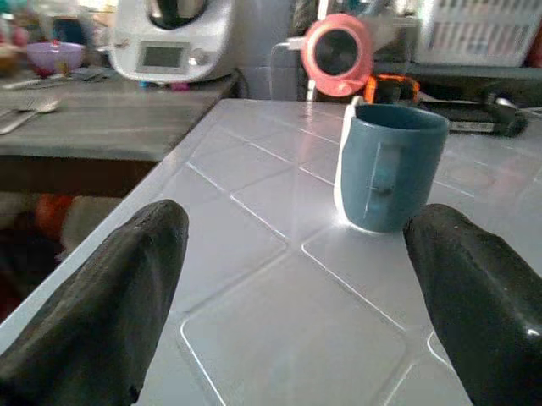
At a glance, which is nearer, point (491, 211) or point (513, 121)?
point (491, 211)

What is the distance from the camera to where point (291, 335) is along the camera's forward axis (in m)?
0.190

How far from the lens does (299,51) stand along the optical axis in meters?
0.793

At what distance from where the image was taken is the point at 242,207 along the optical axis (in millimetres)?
318

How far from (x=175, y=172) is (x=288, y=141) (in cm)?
17.7

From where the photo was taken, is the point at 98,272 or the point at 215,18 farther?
the point at 215,18

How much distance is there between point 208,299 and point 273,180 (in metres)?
0.186

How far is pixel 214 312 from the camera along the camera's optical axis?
0.203 meters

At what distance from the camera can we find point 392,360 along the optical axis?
178 millimetres

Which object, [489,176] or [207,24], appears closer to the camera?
[489,176]

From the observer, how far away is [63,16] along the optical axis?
963 mm

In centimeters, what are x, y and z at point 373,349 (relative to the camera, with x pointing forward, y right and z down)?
(18.3, 5.5, 8.1)

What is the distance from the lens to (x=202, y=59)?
2.534ft

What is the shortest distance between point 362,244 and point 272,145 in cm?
24.3

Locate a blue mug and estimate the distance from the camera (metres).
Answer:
[391,166], 0.239 metres

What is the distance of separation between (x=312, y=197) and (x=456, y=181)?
0.573ft

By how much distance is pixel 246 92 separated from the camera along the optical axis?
1.068 meters

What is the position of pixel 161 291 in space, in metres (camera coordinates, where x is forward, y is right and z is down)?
(0.081, -0.026, 0.022)
